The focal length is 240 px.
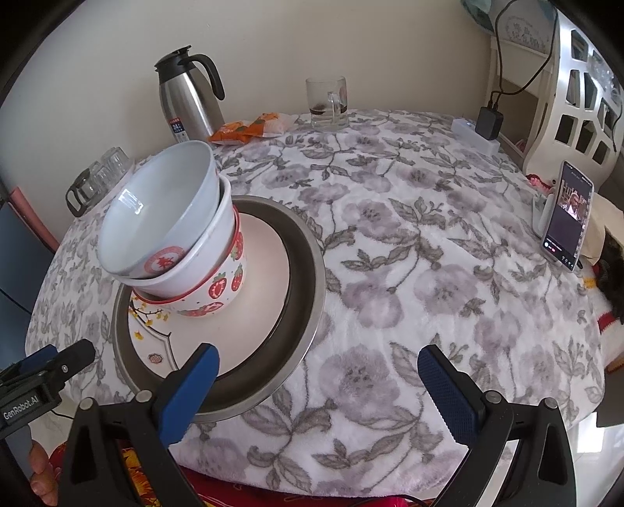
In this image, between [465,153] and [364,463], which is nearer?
[364,463]

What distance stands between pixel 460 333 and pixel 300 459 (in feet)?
0.62

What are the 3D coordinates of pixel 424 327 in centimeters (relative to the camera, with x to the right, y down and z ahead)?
(10.5, 5.1, 21.2)

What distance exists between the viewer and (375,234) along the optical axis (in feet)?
0.90

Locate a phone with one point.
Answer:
[568, 217]

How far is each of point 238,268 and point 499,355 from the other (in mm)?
263

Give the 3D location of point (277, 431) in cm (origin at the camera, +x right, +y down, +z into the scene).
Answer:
(-3.4, 13.8, 17.8)

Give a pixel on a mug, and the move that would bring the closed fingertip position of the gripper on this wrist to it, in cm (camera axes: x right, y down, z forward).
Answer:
(327, 102), offset (1.9, -37.1, 24.9)

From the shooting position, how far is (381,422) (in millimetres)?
173

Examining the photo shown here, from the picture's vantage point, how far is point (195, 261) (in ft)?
0.44

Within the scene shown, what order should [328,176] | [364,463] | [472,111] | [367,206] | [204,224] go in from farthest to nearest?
[472,111] → [328,176] → [367,206] → [364,463] → [204,224]

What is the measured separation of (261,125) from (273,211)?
1.014 feet

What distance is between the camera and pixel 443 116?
44.9 centimetres

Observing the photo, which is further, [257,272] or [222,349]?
[257,272]

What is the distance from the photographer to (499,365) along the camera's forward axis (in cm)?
17.6

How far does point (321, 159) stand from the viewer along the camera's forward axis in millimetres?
371

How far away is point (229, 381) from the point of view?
0.15m

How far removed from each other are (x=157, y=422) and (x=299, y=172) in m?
0.37

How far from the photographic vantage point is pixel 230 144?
447mm
